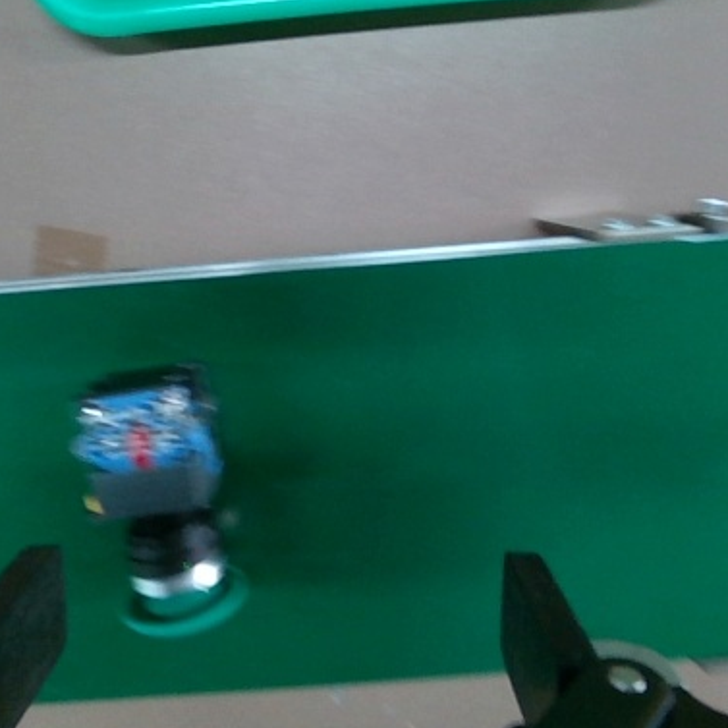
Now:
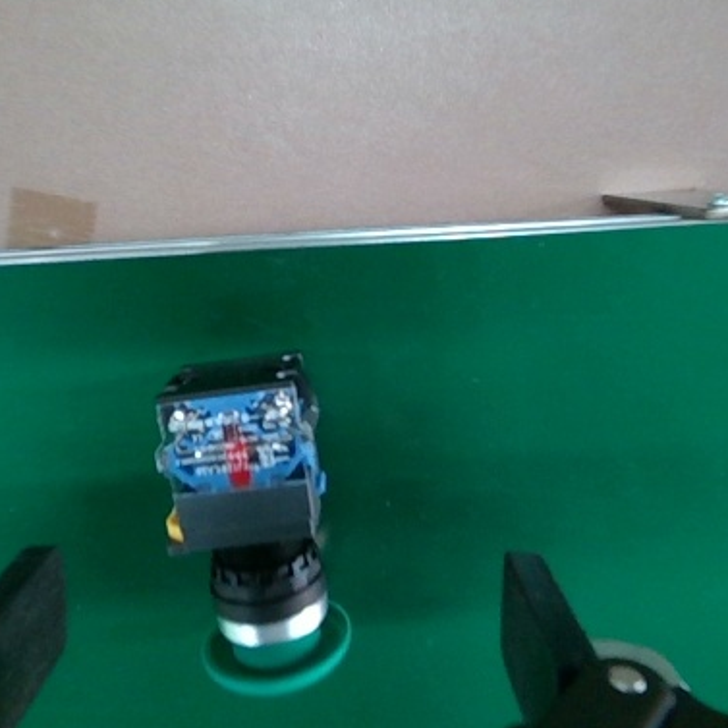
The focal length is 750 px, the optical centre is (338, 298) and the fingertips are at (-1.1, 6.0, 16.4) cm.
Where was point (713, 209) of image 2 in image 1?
[604, 231]
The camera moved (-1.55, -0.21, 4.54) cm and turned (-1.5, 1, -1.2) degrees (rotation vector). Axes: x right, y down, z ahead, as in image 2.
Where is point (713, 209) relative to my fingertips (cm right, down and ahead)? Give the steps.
Same point in image 1: (604, 231)
Lens distortion: small
With the camera's turn undone = (604, 231) rotated by (1.5, -1, 1.2) degrees = (592, 217)
Shift in x = 592 − 713 = -121 px
Pixels from centre = 592 − 338 = 254 px
Depth = (focal length × move right − pixels from centre × move ahead) ÷ shift = (750 × (-1.55) − 254 × 4.54) ÷ (-121) = (-1162.5 − 1153.16) ÷ (-121) = -2315.66 ÷ (-121) = 19.1 cm
Right of the camera = (x − centre x) × depth ÷ focal length = (713 − 338) × 19.1 ÷ 750 = 9.6 cm
Down from the camera = (y − centre y) × depth ÷ focal length = (209 − 298) × 19.1 ÷ 750 = -2.3 cm
Offset = (right, down, depth) − fingertips = (9.6, -2.3, 19.1) − (-1.1, 6.0, 16.4) = (10.7, -8.3, 2.7) cm
Would the fingertips close on that exact spot? no
